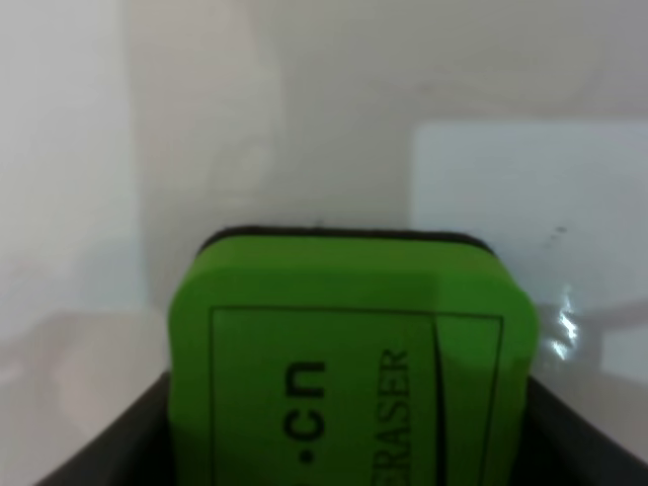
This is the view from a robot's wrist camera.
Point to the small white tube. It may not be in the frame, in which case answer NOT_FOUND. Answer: NOT_FOUND
